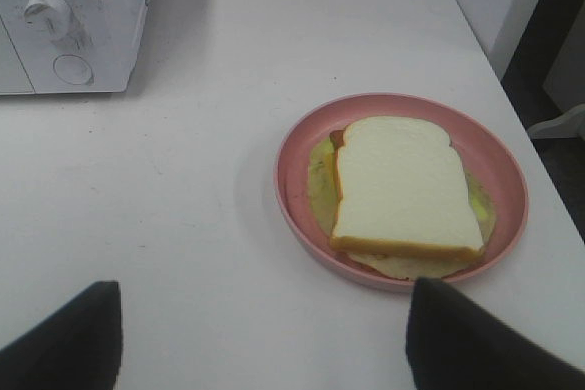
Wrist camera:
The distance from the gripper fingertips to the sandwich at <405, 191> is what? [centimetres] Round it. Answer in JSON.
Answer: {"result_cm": 29}
